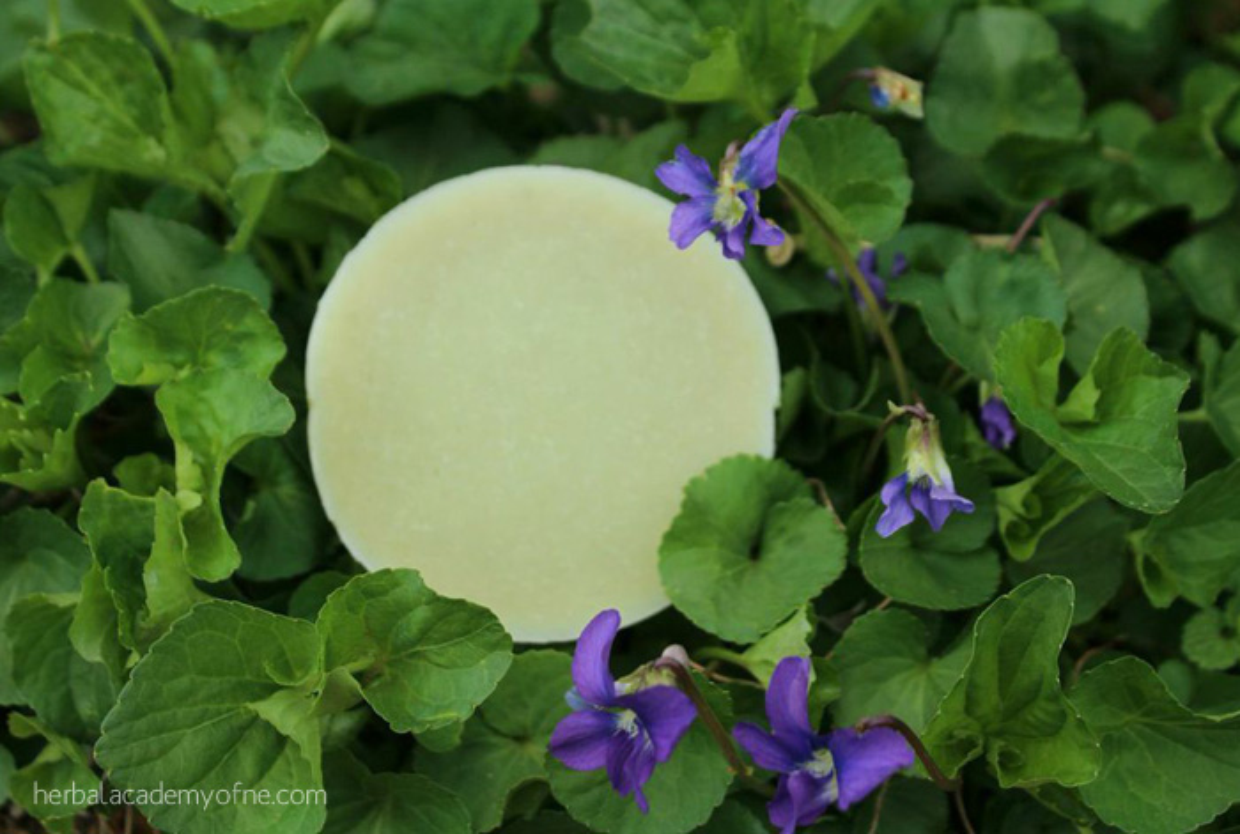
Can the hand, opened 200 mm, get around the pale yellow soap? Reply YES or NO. YES
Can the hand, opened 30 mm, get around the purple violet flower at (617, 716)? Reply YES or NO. YES
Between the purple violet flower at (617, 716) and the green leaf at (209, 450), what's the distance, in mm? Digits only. 79
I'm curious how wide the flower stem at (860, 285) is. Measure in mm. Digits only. 2
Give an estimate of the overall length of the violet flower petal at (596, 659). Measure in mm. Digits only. 13
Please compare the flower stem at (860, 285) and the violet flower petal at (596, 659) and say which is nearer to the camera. violet flower petal
